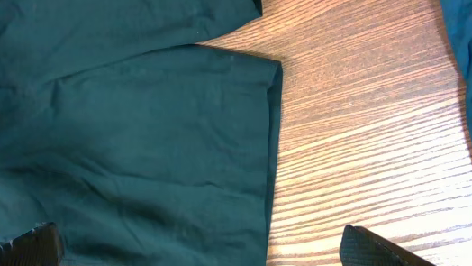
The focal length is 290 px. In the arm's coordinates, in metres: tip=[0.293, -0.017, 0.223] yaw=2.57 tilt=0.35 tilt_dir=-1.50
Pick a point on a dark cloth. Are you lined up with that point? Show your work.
Dark cloth: at (104, 122)
Spot straight below the gripper: (254, 131)
Offset right in the image ≈ -0.184 m
Offset up in the image ≈ 0.004 m
Image right, in the arm's axes = (cos(yaw), sin(yaw)) = (cos(2.57), sin(2.57)) = (-0.841, 0.541)
Image up, in the arm's axes = (-sin(yaw), cos(yaw)) = (-0.541, -0.841)
Move = offset right × image right + offset up × image up = -0.184 × (-0.841, 0.541) + 0.004 × (-0.541, -0.841) = (0.153, -0.103) m
Target = tip + move = (0.293, -0.017) + (0.153, -0.103) = (0.446, -0.120) m
Length of the move = √(0.153² + (-0.103)²) = 0.184 m
Lined up (within 0.02 m)? 0.184 ≥ 0.02, so no
